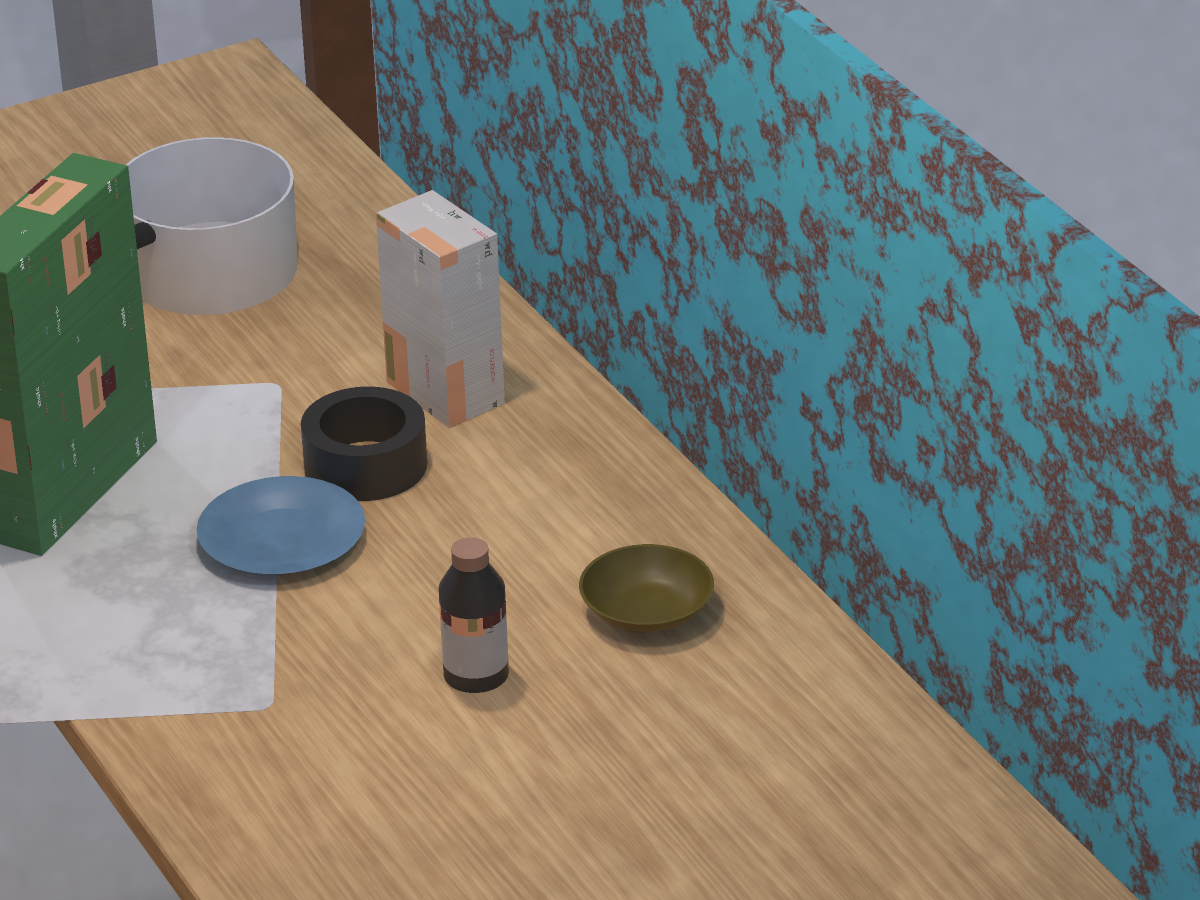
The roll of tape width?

Around 11cm.

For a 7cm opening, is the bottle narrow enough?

Yes.

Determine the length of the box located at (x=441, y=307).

Around 21cm.

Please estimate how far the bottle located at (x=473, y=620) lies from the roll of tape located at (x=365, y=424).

Around 39cm.

